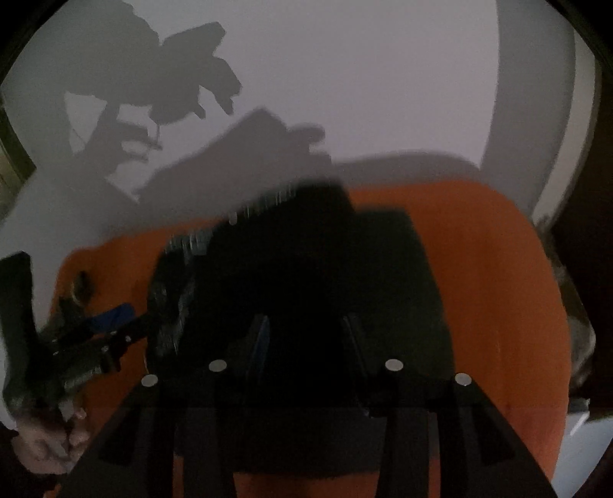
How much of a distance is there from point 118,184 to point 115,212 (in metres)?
0.171

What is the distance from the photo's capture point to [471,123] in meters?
0.290

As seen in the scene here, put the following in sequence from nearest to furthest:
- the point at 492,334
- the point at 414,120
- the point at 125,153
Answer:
the point at 492,334 < the point at 414,120 < the point at 125,153

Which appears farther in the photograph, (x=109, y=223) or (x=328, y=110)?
(x=109, y=223)

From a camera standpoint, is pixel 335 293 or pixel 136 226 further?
pixel 136 226

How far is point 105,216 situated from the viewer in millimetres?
661

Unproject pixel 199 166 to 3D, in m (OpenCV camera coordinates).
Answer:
(-0.242, -0.206, 0.469)

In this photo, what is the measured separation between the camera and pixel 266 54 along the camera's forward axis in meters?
0.261

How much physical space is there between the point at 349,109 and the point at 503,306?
37.0cm

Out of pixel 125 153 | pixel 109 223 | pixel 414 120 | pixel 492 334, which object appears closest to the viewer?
pixel 492 334

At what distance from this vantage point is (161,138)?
15.86 inches

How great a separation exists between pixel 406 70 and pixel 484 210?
10.19 inches

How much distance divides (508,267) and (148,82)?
26.81 inches

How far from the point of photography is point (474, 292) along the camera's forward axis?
244 millimetres

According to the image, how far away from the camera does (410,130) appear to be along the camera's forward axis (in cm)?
34.0

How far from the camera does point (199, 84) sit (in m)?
0.304

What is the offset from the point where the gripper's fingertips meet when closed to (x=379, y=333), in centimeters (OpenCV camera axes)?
(6.0, 2.7, 5.7)

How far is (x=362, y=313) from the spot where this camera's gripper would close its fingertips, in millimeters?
84

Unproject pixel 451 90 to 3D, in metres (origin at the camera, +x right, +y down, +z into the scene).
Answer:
(0.230, -0.265, 0.253)

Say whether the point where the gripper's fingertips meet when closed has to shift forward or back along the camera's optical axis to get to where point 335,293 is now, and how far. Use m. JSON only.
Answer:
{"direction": "forward", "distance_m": 0.084}

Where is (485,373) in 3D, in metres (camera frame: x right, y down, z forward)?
(0.201, 0.130, 0.186)

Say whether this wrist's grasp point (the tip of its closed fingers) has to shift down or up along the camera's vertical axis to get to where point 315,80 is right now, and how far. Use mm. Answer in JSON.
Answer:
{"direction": "up", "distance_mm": 313}

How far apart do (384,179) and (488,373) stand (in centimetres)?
39.2

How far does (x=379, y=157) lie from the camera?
0.404 meters

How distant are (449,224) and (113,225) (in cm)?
106.5

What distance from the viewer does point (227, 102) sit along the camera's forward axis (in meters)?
0.338

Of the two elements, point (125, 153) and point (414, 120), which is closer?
point (414, 120)
